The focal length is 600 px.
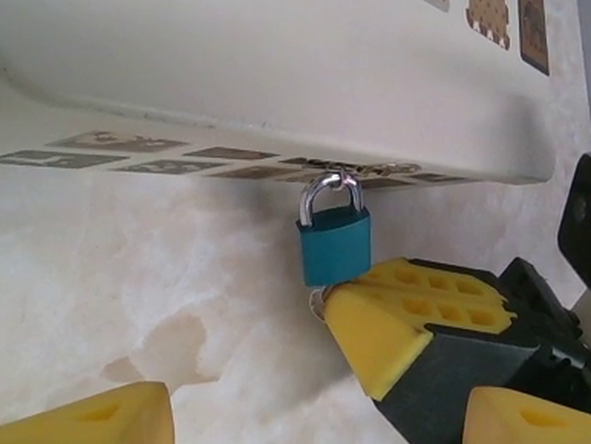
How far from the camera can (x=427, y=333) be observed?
0.197 metres

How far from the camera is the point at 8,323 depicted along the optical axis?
6.36 inches

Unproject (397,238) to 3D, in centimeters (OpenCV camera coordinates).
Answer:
(5.3, 0.8, 31.4)

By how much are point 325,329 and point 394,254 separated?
0.222 feet

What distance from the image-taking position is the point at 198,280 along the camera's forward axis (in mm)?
211

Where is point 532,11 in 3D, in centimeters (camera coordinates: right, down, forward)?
(9.9, -8.8, 24.4)

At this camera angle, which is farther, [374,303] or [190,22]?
[374,303]

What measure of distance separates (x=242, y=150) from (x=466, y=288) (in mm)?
128

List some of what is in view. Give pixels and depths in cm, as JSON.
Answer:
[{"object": "marbled table", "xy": [19, 284], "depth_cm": 16.4}]

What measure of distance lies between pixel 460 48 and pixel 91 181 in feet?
0.398

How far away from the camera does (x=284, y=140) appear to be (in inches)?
4.87

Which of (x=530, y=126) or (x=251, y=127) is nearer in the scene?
(x=251, y=127)

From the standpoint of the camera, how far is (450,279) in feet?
0.761

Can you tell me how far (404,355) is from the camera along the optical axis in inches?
7.88

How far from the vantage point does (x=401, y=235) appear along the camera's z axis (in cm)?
31.8

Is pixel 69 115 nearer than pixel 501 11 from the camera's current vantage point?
Yes

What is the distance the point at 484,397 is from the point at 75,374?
0.418 ft

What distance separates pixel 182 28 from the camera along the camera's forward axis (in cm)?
10.3
